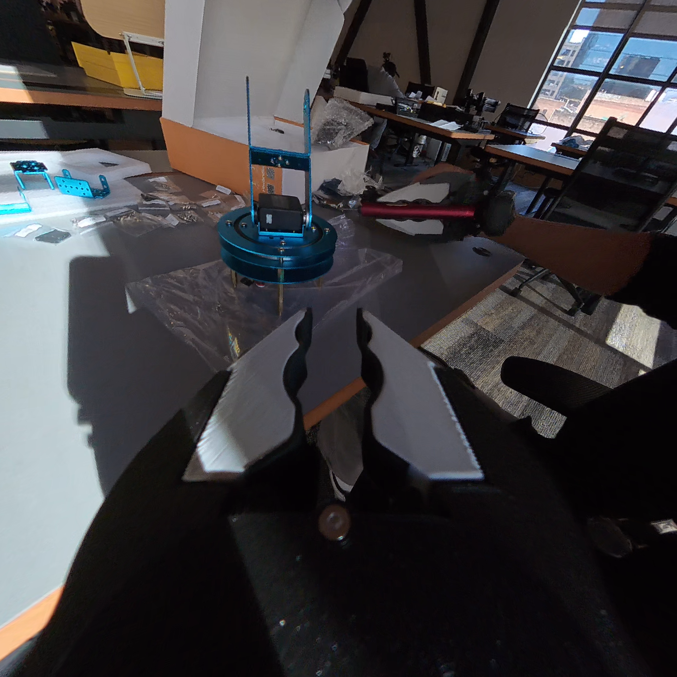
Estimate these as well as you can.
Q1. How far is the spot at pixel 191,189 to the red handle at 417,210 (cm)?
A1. Roughly 40.8cm in a straight line.

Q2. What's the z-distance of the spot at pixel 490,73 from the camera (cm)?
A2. Maybe 474.6cm.

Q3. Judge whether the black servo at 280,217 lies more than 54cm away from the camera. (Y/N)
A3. N.

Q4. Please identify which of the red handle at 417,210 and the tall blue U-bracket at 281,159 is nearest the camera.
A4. The tall blue U-bracket is closest.

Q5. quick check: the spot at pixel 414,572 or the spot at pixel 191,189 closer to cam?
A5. The spot at pixel 414,572 is closest.

